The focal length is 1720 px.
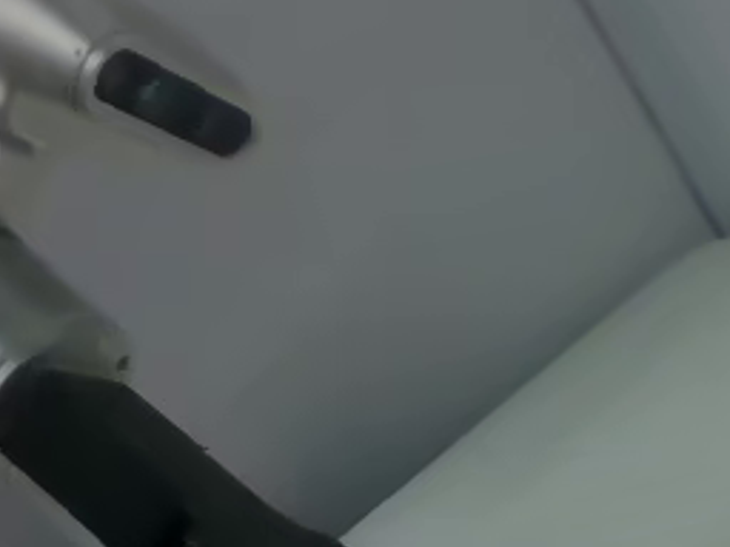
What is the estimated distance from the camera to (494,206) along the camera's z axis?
935 millimetres

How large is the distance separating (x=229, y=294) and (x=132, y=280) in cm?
4.8

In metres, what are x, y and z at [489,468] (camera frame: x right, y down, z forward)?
(0.062, 0.099, 0.873)

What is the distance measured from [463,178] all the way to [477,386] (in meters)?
0.114

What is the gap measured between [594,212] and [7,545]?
35.4cm

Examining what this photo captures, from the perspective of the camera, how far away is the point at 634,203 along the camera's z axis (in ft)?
3.145

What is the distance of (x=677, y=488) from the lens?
71.1cm

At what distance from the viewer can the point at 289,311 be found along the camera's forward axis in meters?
0.907

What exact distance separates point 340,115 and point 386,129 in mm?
25

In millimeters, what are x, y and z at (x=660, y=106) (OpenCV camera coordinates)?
(160, -92, 939)

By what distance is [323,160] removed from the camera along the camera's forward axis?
905 millimetres

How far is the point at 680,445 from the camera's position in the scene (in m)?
0.748

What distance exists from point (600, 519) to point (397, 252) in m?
0.238

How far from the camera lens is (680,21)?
861 mm

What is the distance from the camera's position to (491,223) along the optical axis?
3.069ft

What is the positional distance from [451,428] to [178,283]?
0.168 metres

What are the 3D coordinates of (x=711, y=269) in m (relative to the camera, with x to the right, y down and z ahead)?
(0.188, -0.003, 0.929)

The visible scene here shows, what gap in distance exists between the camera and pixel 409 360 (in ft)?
3.049
